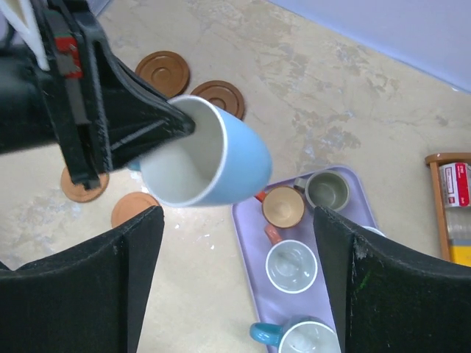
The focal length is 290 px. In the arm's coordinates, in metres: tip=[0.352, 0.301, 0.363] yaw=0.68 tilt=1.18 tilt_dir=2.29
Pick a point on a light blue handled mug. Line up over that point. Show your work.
Light blue handled mug: at (305, 334)
Going straight down, the gripper lands at: (257, 247)
Error right in the picture ≈ 0.071 m
Error up in the picture ≈ -0.131 m
Picture right, in the arm's axes = (cos(yaw), sin(yaw)) = (cos(0.68), sin(0.68)) = (0.778, 0.629)
Picture up, in the arm's axes = (-sin(yaw), cos(yaw)) = (-0.629, 0.778)
Move = error right × picture right + error up × picture up = 0.071 × (0.778, 0.629) + (-0.131) × (-0.629, 0.778) = (0.138, -0.057) m
Goal = tip + move = (0.352, 0.301) + (0.138, -0.057) = (0.490, 0.244) m
Distance to move = √(0.138² + (-0.057)²) = 0.149 m
Already lined up (within 0.02 m)? 0.149 ≥ 0.02, so no
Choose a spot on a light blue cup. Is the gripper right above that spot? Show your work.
Light blue cup: at (195, 163)
Going straight down, the gripper lands at: (257, 247)
Error right in the picture ≈ -0.048 m
Error up in the picture ≈ 0.060 m
Picture right, in the arm's axes = (cos(yaw), sin(yaw)) = (cos(0.68), sin(0.68)) = (0.778, 0.629)
Picture up, in the arm's axes = (-sin(yaw), cos(yaw)) = (-0.629, 0.778)
Move = error right × picture right + error up × picture up = -0.048 × (0.778, 0.629) + 0.060 × (-0.629, 0.778) = (-0.075, 0.016) m
Goal = tip + move = (0.352, 0.301) + (-0.075, 0.016) = (0.277, 0.317) m
Distance to move = √((-0.075)² + 0.016²) = 0.077 m
Lined up (within 0.02 m)? 0.077 ≥ 0.02, so no
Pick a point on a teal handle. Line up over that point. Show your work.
Teal handle: at (267, 334)
Going straight down, the gripper lands at: (257, 247)
Error right in the picture ≈ 0.014 m
Error up in the picture ≈ -0.113 m
Picture right, in the arm's axes = (cos(yaw), sin(yaw)) = (cos(0.68), sin(0.68)) = (0.778, 0.629)
Picture up, in the arm's axes = (-sin(yaw), cos(yaw)) = (-0.629, 0.778)
Move = error right × picture right + error up × picture up = 0.014 × (0.778, 0.629) + (-0.113) × (-0.629, 0.778) = (0.082, -0.079) m
Goal = tip + move = (0.352, 0.301) + (0.082, -0.079) = (0.434, 0.222) m
Distance to move = √(0.082² + (-0.079)²) = 0.114 m
Already lined up (within 0.02 m)? 0.114 ≥ 0.02, so no
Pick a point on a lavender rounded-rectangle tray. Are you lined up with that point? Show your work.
Lavender rounded-rectangle tray: at (275, 305)
Going straight down, the gripper lands at: (257, 247)
Error right in the picture ≈ 0.027 m
Error up in the picture ≈ -0.090 m
Picture right, in the arm's axes = (cos(yaw), sin(yaw)) = (cos(0.68), sin(0.68)) = (0.778, 0.629)
Picture up, in the arm's axes = (-sin(yaw), cos(yaw)) = (-0.629, 0.778)
Move = error right × picture right + error up × picture up = 0.027 × (0.778, 0.629) + (-0.090) × (-0.629, 0.778) = (0.078, -0.053) m
Goal = tip + move = (0.352, 0.301) + (0.078, -0.053) = (0.430, 0.248) m
Distance to move = √(0.078² + (-0.053)²) = 0.094 m
Lined up (within 0.02 m)? 0.094 ≥ 0.02, so no
